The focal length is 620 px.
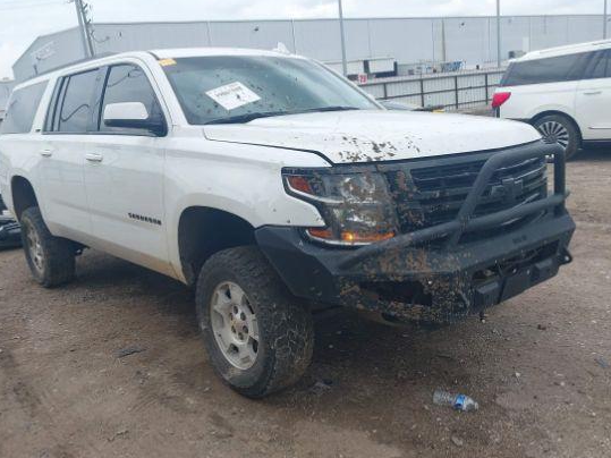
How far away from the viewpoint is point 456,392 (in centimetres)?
339

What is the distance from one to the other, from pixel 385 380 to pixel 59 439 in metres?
1.81

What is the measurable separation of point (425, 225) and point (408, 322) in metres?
0.47

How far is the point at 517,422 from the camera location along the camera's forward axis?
3081 mm

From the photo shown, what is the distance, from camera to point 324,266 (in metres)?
2.79

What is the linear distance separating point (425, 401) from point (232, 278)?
4.00 feet

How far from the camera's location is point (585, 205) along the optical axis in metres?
7.65

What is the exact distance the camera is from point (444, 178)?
2947 mm

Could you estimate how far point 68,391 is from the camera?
3712 millimetres

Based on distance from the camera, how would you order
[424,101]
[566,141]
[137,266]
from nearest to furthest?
[137,266]
[566,141]
[424,101]

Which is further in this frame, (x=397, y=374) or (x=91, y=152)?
(x=91, y=152)

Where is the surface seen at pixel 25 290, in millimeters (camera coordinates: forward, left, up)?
(5999, 2746, -606)

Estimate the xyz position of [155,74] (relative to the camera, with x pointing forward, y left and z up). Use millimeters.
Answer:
(3947, 954, 985)

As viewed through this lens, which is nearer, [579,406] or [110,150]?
[579,406]

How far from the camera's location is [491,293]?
9.71ft

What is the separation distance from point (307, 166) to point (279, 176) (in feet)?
0.53

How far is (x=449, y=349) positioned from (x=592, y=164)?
7.81 m

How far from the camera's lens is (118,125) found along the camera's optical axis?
12.3ft

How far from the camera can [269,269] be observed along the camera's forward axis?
10.4ft

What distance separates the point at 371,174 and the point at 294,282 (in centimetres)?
62

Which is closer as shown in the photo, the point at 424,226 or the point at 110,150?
the point at 424,226

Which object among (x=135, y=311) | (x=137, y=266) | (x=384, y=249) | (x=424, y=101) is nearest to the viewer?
(x=384, y=249)

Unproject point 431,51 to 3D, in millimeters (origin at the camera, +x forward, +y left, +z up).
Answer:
(63276, -12636, 17837)
